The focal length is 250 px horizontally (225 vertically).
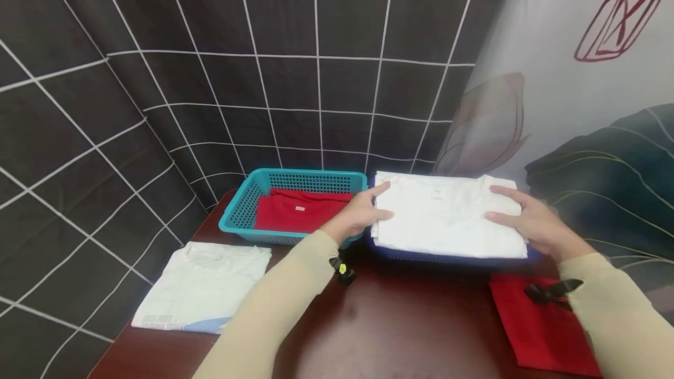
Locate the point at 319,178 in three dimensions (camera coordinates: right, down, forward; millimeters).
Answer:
(-42, -37, 748)

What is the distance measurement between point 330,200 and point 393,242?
0.324m

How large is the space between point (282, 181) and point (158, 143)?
327mm

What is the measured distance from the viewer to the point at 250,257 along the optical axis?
1.968 ft

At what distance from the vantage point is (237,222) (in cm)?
64.4

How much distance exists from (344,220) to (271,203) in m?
0.352

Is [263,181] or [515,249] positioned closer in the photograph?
[515,249]

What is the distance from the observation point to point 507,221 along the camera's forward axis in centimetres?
44.6

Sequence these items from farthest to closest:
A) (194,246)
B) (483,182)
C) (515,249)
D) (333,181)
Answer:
(333,181)
(194,246)
(483,182)
(515,249)

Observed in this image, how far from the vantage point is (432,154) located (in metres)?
0.632

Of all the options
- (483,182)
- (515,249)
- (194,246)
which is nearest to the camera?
(515,249)

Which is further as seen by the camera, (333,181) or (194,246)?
(333,181)

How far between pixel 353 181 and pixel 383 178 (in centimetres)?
17.9

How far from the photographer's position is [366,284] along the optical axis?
573 millimetres

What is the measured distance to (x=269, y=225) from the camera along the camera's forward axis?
67.5 cm

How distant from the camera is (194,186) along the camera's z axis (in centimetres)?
72.1

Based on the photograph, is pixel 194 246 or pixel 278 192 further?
pixel 278 192

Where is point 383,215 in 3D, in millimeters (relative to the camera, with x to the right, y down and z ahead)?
(99, 59, 491)

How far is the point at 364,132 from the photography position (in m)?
0.615

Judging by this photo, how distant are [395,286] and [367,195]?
0.258 m

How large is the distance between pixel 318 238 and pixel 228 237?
371 mm

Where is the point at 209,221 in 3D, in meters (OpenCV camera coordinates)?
(-0.359, 0.104, 0.714)

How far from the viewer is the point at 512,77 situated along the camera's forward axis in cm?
47.4
